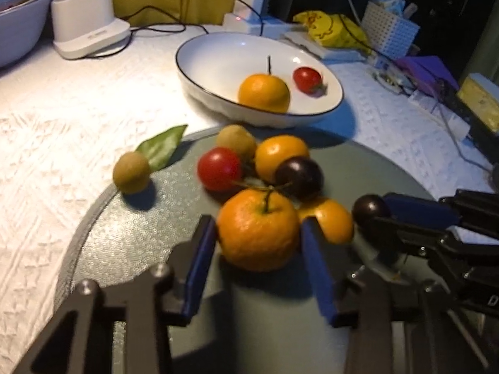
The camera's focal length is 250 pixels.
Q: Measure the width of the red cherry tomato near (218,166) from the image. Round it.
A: 3 cm
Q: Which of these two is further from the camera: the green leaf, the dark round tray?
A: the green leaf
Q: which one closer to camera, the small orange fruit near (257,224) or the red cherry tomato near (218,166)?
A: the small orange fruit
